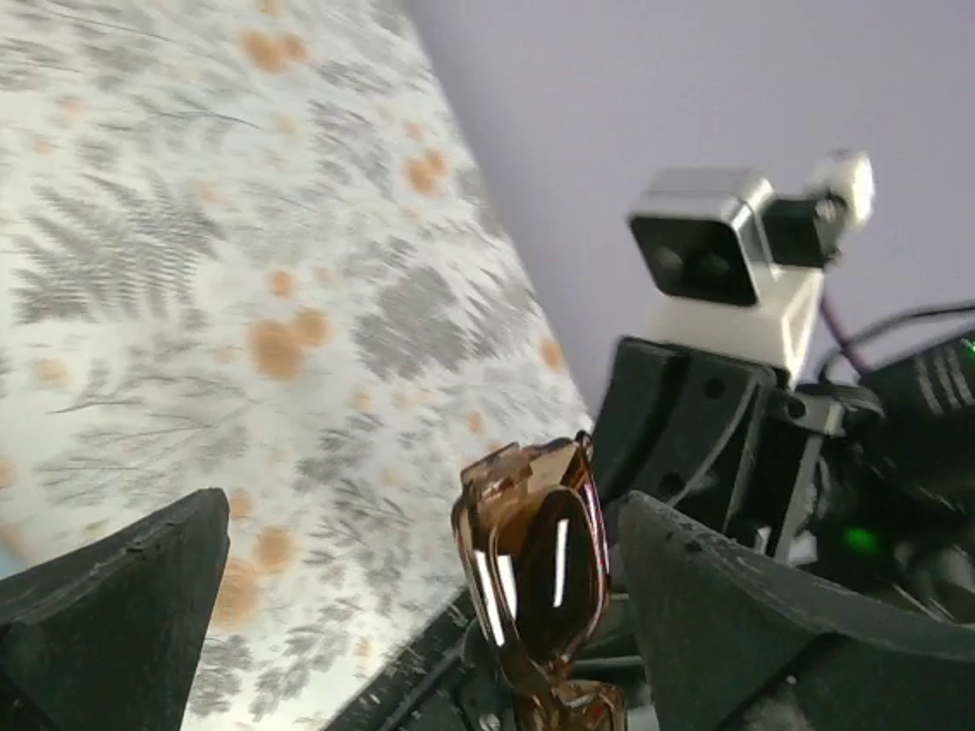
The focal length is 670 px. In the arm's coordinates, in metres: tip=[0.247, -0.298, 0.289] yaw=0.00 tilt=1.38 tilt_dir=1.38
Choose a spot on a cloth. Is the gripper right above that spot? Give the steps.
Cloth: pixel (193, 248)
Going straight down, the gripper lands at: (28, 621)
Error right in the image ≈ 0.043 m
Error up in the image ≈ 0.249 m
Image right, in the arm's axes = (cos(yaw), sin(yaw)) = (cos(0.00), sin(0.00)) = (1.000, 0.000)
Image up, in the arm's axes = (-sin(yaw), cos(yaw)) = (0.000, 1.000)
Move = error right × image right + error up × image up = 0.043 × (1.000, 0.000) + 0.249 × (0.000, 1.000) = (0.043, 0.249) m
Target = tip + move = (0.247, -0.298) + (0.043, 0.249) = (0.290, -0.049) m
Distance to move = √(0.043² + 0.249²) = 0.253 m
Lined up (within 0.02 m)? 0.253 ≥ 0.02, so no
